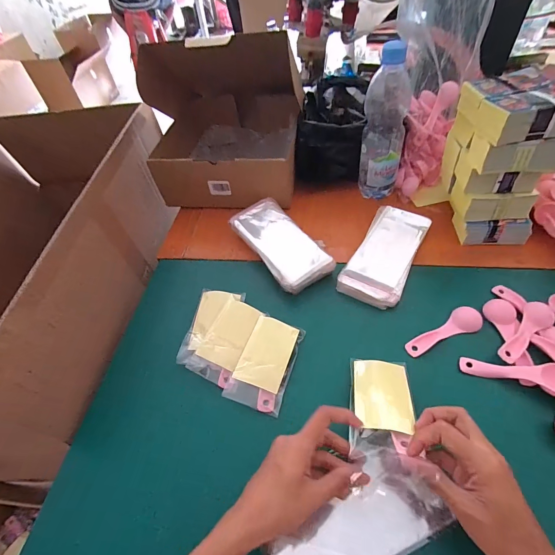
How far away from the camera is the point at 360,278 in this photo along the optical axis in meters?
0.46

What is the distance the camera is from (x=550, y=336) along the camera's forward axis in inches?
15.51

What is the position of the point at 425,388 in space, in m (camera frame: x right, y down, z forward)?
(0.177, 0.133, 0.377)

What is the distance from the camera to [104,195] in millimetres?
475

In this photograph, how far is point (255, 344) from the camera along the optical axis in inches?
16.36

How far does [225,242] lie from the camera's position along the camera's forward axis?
57.4 cm

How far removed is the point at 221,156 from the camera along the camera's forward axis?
742 millimetres

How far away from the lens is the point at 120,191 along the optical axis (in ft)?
1.71

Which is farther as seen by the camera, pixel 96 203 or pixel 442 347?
pixel 96 203

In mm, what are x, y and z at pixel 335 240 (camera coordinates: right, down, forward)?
(99, -63, 535)

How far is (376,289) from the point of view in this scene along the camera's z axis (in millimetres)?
442

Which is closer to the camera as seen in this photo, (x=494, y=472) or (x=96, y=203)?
(x=494, y=472)

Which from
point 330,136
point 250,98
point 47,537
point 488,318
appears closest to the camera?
point 47,537

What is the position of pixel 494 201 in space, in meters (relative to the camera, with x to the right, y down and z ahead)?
(0.317, -0.111, 0.460)

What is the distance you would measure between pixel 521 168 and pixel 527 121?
0.06 metres

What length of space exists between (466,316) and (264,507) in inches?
13.16

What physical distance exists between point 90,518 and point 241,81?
0.74 meters

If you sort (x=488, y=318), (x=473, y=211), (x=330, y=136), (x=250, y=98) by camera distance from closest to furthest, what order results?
(x=488, y=318), (x=473, y=211), (x=330, y=136), (x=250, y=98)

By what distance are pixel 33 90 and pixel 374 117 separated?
2395mm

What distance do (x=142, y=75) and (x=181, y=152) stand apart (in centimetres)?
16.2

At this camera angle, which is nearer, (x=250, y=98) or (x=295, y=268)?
(x=295, y=268)

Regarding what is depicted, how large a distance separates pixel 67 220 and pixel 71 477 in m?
0.30

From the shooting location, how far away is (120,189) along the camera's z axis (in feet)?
1.70
